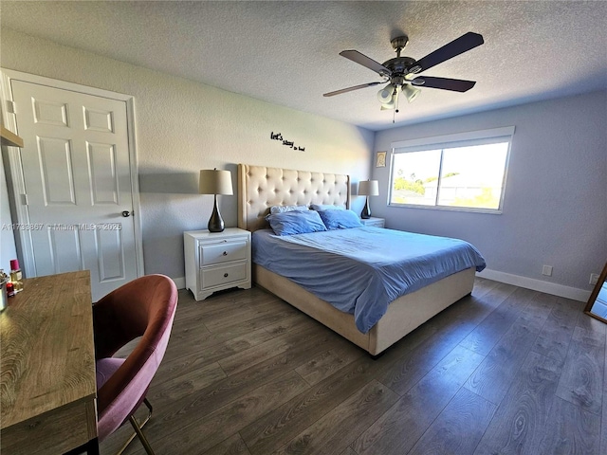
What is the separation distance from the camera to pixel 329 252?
2.21 m

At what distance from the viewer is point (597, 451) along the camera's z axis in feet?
3.96

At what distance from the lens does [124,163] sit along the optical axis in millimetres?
2494

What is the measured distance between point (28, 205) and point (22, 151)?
0.45m

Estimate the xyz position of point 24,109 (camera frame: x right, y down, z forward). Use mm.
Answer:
(-2326, -983, 2039)

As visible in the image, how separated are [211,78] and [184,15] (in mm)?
980

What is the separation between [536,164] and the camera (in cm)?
312

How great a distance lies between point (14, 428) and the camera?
1.63ft

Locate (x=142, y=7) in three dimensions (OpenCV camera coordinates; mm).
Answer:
(-1101, -1511, 1678)

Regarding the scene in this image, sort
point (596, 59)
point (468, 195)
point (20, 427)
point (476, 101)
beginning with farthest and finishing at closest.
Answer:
point (468, 195) → point (476, 101) → point (596, 59) → point (20, 427)

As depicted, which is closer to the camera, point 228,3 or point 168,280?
point 168,280

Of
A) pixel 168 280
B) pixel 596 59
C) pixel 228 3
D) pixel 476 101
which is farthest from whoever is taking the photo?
pixel 476 101

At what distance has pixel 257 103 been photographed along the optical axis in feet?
10.8

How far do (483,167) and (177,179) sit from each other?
4166mm

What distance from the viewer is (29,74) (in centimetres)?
203

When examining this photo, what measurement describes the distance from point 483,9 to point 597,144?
2.42 meters

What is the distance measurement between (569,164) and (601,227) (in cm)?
78

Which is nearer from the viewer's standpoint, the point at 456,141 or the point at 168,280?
the point at 168,280

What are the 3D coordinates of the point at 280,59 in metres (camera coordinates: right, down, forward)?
(-0.21, -1.56, 2.26)

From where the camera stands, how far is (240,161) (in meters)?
3.24

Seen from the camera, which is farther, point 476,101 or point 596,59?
point 476,101

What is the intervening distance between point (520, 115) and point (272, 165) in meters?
3.32

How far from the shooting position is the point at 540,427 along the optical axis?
4.35 ft
